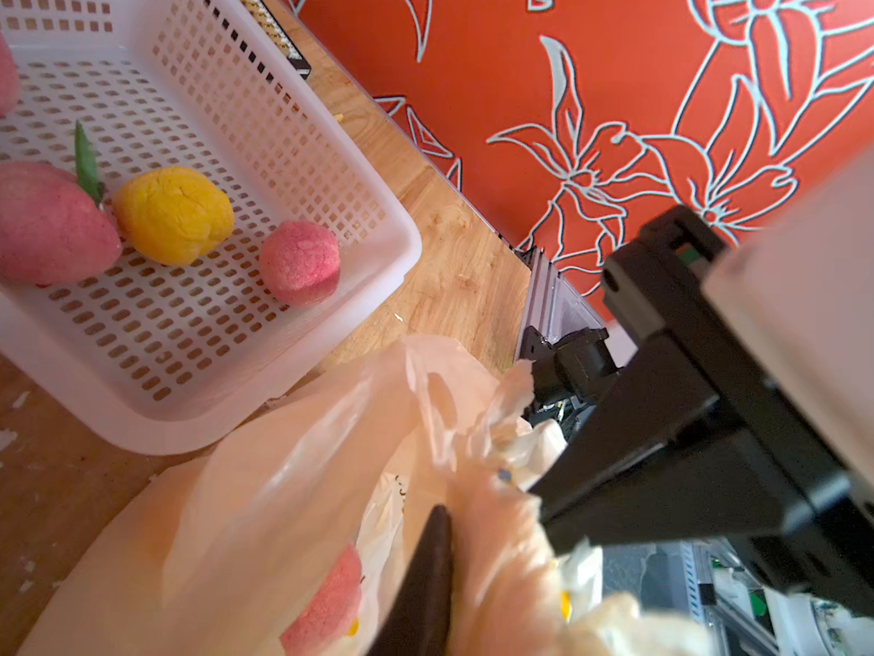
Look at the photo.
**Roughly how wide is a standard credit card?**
About 8.6 cm

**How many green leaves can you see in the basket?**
There is one green leaf visible in the basket.

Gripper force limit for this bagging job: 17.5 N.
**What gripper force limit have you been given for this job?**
The gripper force limit for this job is 17.5 N.

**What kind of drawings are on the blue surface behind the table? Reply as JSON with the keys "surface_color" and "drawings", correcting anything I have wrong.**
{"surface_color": "red-orange, not blue", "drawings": "flowers outlined in white"}

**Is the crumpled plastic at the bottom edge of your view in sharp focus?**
No, the crumpled plastic at the bottom edge looks blurry.

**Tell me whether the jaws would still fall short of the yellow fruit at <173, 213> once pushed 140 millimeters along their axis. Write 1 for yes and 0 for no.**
1

